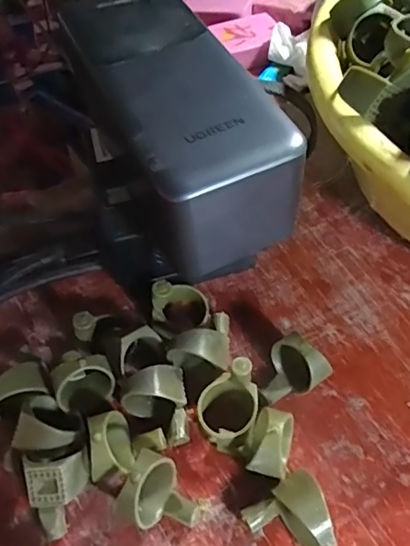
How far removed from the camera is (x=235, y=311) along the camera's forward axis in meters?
0.24

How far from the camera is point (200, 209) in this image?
16.3 cm

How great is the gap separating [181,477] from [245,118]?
139mm

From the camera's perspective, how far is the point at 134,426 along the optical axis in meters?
0.21

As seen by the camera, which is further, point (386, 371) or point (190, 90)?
point (386, 371)

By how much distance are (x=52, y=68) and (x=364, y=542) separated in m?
1.59

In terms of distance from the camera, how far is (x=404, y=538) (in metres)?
0.18

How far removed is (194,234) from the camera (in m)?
0.17

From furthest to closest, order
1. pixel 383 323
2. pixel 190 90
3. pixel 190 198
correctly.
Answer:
1. pixel 383 323
2. pixel 190 90
3. pixel 190 198

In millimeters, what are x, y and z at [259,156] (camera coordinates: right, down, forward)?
(18, -38, 161)

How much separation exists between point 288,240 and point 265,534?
13.5cm

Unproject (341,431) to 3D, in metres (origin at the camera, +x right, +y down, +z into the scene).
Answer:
(0.056, 0.065, 0.206)

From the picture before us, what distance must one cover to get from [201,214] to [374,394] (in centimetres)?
11.2

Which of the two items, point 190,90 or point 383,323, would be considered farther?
point 383,323

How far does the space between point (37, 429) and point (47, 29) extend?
61.84 inches

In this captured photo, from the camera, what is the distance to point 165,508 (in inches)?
7.53

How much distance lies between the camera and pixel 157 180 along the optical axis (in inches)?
6.25

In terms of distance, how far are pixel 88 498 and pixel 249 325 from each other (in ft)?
0.33

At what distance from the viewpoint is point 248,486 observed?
0.646 ft

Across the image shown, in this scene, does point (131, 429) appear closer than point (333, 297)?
Yes

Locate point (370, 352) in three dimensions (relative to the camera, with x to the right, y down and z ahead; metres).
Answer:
(0.074, 0.036, 0.224)

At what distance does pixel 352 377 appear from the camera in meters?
0.22

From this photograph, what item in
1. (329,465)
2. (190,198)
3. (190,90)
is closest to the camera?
(190,198)
